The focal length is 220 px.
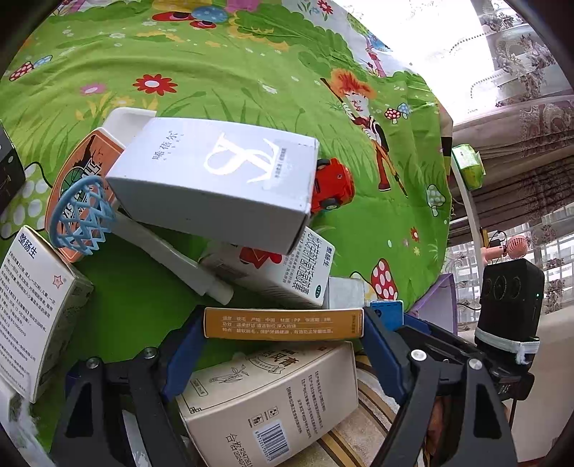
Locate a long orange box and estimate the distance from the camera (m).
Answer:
(283, 318), 0.099 m

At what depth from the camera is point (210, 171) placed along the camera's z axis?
0.070 m

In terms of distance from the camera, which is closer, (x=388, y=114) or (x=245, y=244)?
(x=245, y=244)

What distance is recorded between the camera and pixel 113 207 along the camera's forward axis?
3.26 inches

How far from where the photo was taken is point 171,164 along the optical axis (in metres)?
0.069

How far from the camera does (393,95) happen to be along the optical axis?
334 millimetres

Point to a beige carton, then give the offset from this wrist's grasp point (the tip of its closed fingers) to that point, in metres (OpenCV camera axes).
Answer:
[269, 399], offset (-0.006, 0.030, -0.051)

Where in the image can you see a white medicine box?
(32, 305)

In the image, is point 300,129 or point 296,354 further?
point 300,129

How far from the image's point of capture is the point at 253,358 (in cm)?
11.6

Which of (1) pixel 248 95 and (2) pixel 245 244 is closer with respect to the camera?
(2) pixel 245 244

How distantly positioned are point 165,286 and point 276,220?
80 mm

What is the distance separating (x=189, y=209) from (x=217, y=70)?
0.635 ft

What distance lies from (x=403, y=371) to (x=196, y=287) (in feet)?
0.347

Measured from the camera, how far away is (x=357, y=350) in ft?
0.633

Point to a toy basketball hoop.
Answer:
[80,211]

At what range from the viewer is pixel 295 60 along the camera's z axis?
24.9cm

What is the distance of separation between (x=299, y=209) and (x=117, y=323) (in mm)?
111

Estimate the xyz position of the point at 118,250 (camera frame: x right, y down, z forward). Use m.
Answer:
(-0.091, 0.001, 0.098)

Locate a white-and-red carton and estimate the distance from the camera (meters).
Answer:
[287, 276], 0.113 meters

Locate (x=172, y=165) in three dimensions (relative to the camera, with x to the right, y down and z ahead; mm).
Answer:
(-40, -30, 69)

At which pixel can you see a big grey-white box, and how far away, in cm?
[216,179], 6.9 cm

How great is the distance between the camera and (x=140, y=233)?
0.098 metres
